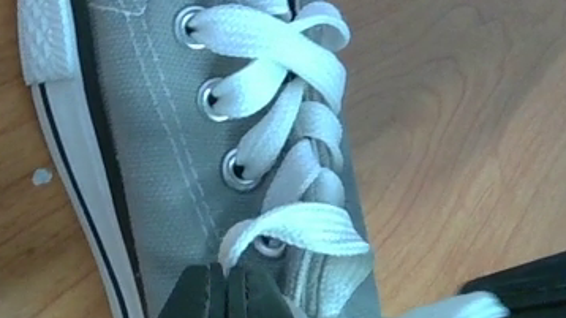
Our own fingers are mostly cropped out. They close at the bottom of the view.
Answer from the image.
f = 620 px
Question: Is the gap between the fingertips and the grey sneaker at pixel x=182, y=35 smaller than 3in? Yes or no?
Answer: Yes

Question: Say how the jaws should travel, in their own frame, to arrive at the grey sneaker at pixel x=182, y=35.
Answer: Left by 0.4in; up by 1.0in; forward by 2.0in

